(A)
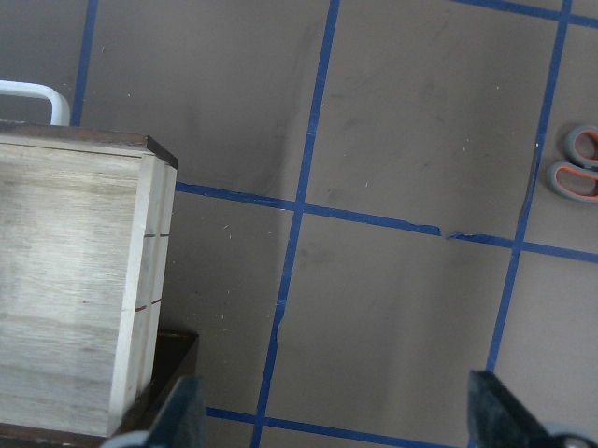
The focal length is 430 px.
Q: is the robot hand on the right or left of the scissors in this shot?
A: left
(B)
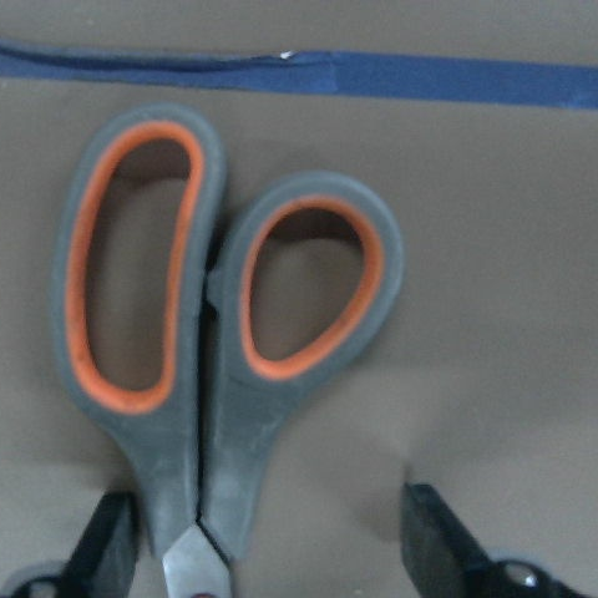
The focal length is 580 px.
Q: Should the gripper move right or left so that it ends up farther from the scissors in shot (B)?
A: right
